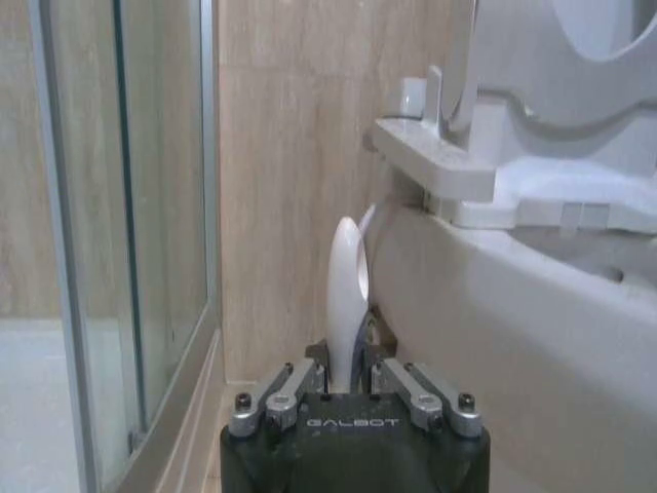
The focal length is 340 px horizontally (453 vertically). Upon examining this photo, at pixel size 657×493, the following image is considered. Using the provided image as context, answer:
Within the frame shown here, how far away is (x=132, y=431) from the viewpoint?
0.414 meters

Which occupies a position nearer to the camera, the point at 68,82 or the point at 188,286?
the point at 68,82

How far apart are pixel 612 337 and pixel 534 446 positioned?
130 millimetres

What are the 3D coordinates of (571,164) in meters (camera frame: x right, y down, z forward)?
(0.389, -0.103, 0.529)

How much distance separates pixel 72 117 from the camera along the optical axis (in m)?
0.297

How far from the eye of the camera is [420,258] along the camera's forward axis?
0.518m

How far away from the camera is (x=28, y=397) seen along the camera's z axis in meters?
0.605

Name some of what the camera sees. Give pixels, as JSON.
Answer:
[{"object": "toilet brush", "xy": [346, 294]}]

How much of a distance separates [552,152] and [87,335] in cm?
64.9

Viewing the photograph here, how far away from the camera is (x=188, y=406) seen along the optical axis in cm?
59.8

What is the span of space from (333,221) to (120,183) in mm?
458

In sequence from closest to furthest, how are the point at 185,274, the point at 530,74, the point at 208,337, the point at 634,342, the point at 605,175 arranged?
the point at 634,342 → the point at 530,74 → the point at 605,175 → the point at 185,274 → the point at 208,337

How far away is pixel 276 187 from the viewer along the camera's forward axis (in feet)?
2.390

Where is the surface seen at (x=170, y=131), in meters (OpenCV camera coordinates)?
(-0.276, -0.155, 0.585)

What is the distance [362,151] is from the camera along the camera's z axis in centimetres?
75.6

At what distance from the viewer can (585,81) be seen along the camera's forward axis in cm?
47.0

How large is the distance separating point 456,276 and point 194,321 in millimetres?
513

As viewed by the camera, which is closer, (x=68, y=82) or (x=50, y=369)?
(x=68, y=82)
